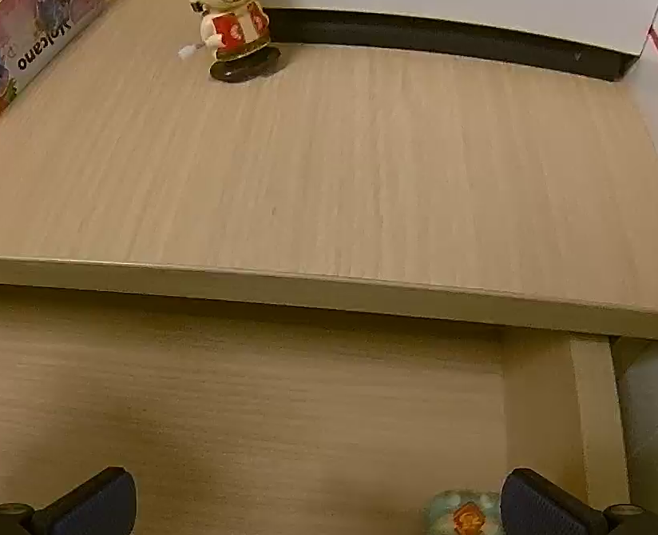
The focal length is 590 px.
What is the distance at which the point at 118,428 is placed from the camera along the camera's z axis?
0.265 metres

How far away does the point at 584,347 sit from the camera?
0.732 feet

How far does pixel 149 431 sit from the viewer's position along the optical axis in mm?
266

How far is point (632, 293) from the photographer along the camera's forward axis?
0.200 meters

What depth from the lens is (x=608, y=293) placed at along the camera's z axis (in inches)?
7.85

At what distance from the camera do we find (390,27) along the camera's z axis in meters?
0.277

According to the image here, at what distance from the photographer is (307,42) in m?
0.285
